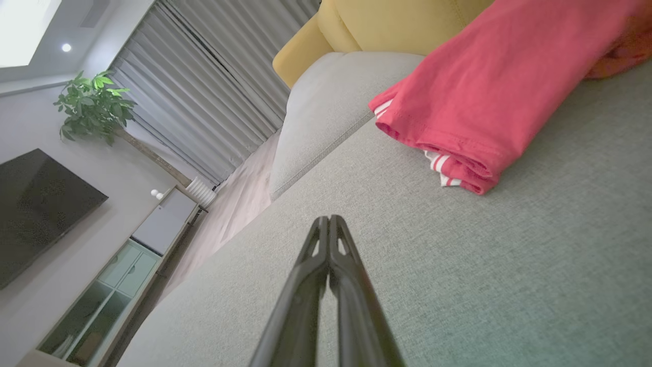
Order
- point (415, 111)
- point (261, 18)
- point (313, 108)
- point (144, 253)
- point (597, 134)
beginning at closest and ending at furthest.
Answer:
point (597, 134) → point (415, 111) → point (313, 108) → point (144, 253) → point (261, 18)

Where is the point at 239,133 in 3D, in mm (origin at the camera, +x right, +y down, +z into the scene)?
(-1305, -1051, 3742)

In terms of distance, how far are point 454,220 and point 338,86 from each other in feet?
2.46

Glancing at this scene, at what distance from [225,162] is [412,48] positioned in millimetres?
3735

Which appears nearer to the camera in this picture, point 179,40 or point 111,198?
point 111,198

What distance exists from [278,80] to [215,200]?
5.971 feet

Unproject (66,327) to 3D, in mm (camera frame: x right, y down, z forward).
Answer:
(-1689, 807, 1530)

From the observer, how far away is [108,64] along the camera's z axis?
3077mm

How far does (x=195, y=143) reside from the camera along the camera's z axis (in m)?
3.76

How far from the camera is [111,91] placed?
274.7cm

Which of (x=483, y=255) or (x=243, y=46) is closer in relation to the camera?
(x=483, y=255)

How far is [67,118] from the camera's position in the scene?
2494 millimetres

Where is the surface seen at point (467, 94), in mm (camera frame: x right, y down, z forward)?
(111, -85, 193)

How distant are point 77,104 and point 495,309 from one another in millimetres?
3742

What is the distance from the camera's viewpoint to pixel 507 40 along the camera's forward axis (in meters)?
0.18

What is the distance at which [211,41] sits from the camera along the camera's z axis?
310.6 cm

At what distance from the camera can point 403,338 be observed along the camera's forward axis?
153 millimetres

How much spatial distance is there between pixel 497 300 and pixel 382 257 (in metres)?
0.08

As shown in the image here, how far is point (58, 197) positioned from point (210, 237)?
1.35m

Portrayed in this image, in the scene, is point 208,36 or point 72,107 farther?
point 208,36

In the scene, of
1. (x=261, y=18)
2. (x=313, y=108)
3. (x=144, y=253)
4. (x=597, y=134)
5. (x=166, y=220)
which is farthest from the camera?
(x=261, y=18)

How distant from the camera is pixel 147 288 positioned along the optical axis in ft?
6.71

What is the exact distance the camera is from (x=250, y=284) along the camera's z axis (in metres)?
0.30
